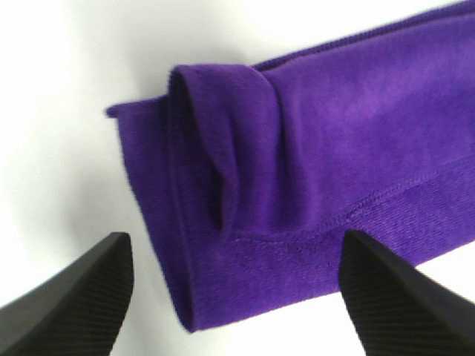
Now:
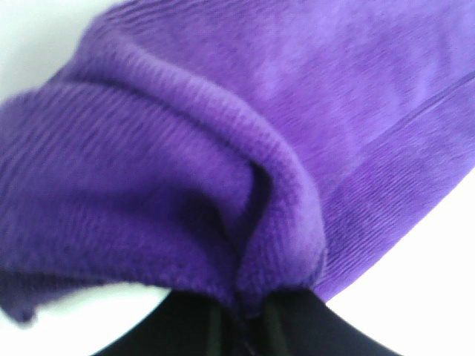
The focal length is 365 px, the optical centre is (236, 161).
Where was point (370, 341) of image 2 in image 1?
on the gripper
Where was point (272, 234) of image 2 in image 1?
moved
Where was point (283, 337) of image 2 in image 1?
on the gripper
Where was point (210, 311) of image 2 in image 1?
on the gripper
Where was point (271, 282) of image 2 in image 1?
on the gripper
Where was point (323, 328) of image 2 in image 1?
on the gripper
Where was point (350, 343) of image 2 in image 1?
on the gripper
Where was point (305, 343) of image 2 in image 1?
on the gripper
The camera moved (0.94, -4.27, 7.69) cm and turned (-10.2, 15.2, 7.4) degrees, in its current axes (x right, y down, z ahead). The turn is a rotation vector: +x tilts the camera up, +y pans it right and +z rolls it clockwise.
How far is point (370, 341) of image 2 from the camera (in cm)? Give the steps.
In image 1: it moves with the camera, so can't triangulate
Depth ≈ 6.3 cm
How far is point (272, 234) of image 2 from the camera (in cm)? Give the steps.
In image 1: it moved, so can't triangulate
Depth ≈ 9.5 cm
